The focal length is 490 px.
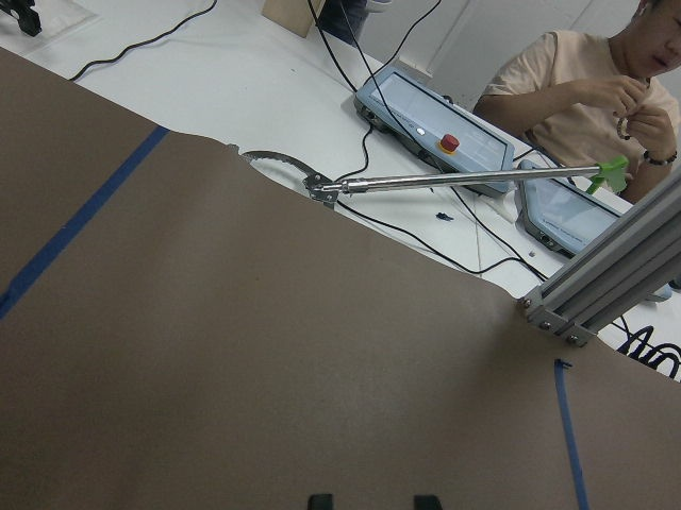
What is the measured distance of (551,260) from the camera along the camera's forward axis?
797 millimetres

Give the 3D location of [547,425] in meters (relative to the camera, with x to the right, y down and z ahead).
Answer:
(0.163, 0.133, 0.391)

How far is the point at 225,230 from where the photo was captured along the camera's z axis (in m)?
0.372

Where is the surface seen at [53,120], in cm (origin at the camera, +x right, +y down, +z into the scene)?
(-21.4, -10.3, 36.8)

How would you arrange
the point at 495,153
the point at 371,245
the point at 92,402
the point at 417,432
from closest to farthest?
the point at 92,402
the point at 417,432
the point at 371,245
the point at 495,153

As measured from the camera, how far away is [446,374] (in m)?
0.378

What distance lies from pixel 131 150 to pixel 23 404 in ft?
0.698

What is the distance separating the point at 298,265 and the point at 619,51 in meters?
1.170

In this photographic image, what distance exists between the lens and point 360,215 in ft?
2.139

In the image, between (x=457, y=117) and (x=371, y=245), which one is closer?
(x=371, y=245)

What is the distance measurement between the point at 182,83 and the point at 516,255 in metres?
0.545

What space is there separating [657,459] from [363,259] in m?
0.306

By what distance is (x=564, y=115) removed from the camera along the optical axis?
119.1cm

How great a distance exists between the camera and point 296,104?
76.6cm

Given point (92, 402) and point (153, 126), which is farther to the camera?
point (153, 126)

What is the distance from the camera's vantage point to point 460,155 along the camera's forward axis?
32.59 inches

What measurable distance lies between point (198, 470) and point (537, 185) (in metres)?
0.819

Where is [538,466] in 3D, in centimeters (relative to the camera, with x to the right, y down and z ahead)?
(14.3, 15.2, 35.8)

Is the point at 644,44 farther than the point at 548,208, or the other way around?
the point at 644,44

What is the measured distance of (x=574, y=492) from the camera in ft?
1.170

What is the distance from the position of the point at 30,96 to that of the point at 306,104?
0.462 meters

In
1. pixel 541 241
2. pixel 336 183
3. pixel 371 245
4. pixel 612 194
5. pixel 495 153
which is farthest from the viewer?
pixel 612 194

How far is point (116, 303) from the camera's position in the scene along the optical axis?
294 mm
